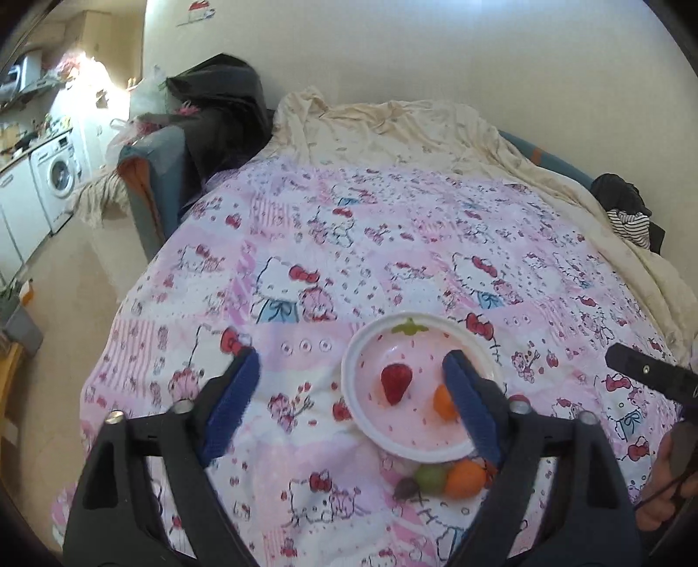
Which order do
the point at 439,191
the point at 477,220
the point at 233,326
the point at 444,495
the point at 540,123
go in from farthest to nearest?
the point at 540,123, the point at 439,191, the point at 477,220, the point at 233,326, the point at 444,495

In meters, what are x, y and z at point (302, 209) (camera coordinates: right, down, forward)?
(-0.098, -0.144, 0.532)

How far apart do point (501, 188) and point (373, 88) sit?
950 millimetres

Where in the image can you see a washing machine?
[57, 179]

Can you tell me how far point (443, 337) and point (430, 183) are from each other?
23.51 inches

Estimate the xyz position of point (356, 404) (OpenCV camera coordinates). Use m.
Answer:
(0.006, 0.127, 0.253)

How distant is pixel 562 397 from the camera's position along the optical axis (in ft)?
0.861

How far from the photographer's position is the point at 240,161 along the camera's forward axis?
86.9 cm

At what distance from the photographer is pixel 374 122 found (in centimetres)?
120.6

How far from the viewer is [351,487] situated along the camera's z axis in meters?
0.195

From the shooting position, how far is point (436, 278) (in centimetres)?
42.7

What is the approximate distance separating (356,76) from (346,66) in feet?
0.272

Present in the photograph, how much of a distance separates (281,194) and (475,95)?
1.559 m

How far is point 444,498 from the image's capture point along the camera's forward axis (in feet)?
0.603

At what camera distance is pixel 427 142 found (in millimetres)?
1163

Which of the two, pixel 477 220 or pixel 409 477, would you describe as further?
pixel 477 220

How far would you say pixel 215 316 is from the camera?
0.288 m

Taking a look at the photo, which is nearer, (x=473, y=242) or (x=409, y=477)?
(x=409, y=477)
